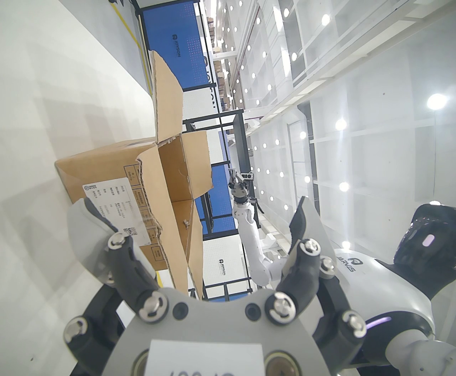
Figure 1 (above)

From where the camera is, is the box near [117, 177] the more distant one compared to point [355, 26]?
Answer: No.
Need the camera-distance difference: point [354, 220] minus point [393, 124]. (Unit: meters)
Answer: 1.12 metres.
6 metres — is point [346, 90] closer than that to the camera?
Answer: Yes.
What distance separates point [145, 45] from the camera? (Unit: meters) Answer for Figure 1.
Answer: 2.83 metres.
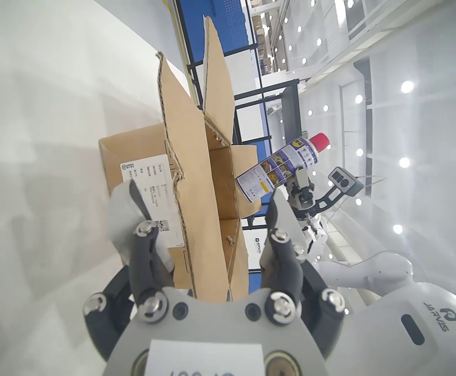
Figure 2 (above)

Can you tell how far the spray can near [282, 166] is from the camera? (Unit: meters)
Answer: 0.33 metres.
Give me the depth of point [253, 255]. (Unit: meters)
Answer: 3.64 metres.
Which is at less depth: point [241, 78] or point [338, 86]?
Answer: Point [241, 78].
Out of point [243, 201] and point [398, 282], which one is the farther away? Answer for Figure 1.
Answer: Point [243, 201].
